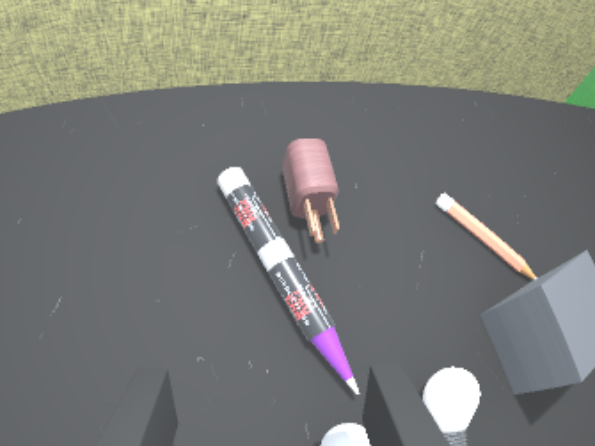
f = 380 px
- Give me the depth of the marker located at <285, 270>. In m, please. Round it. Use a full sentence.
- The marker located at <285, 270> lies at roughly 0.19 m from the camera.
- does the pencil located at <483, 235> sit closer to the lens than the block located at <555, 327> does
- No.
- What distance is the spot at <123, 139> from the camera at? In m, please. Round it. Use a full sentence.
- Along the camera's viewing axis, the spot at <123, 139> is 0.22 m out.
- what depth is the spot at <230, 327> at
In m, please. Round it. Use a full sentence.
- The camera sees the spot at <230, 327> at a depth of 0.18 m.
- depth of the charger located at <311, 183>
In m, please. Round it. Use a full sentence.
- The charger located at <311, 183> is at a depth of 0.19 m.
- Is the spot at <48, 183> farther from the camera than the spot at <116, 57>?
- No.
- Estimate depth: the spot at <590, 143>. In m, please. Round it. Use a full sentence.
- The spot at <590, 143> appears at a camera distance of 0.33 m.
